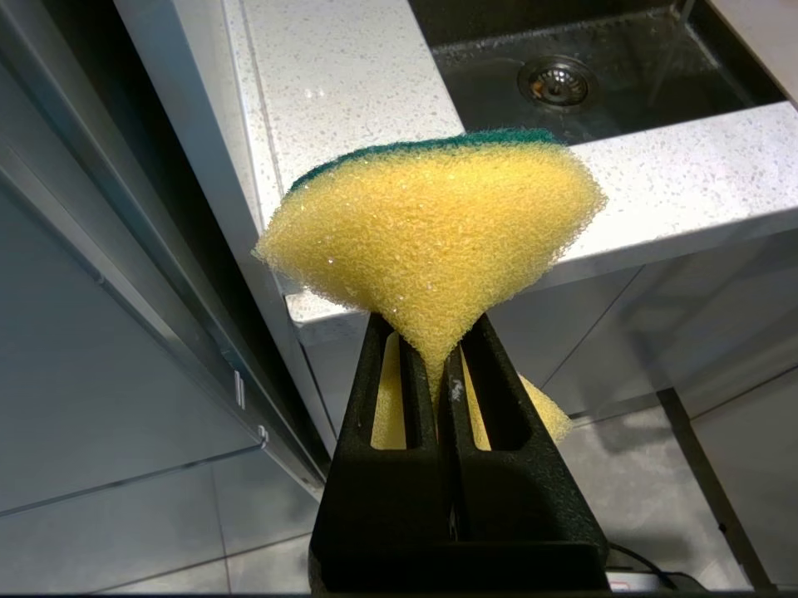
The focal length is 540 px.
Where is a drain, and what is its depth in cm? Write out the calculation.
Position in the image: (555, 80)
Edge pixels: (520, 71), (596, 93)
Span in the image = √((596 - 520)² + (93 - 71)²) = 79 px
Physical span ≈ 10.8 cm
Distance = focal length · physical span / span in the image = 540 · 10.8 / 79 = 73.8 cm
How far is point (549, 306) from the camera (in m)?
0.51
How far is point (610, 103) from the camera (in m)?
0.73
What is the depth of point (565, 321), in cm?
55.4
